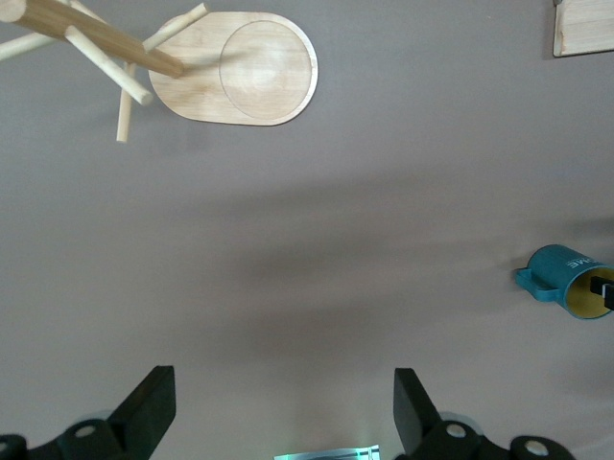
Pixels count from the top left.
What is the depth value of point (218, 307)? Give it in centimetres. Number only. 58.6
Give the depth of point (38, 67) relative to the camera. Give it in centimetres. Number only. 47.7
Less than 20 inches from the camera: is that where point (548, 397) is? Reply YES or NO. NO
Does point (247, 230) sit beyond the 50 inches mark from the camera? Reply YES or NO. NO
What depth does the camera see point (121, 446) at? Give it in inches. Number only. 4.2
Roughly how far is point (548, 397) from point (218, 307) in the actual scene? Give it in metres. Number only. 0.598
